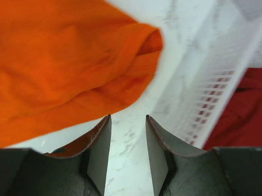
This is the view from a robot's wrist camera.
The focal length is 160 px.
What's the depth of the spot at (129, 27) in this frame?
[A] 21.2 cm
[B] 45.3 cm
[A]
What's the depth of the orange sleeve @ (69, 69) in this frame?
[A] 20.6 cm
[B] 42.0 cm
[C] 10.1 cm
[A]
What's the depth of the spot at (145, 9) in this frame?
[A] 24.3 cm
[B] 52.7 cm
[A]
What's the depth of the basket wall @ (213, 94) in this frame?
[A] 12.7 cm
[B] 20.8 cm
[B]
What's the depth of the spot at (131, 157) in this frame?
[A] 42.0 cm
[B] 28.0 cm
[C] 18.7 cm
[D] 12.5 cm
[B]
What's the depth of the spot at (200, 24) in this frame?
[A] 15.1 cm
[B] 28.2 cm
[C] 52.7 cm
[B]
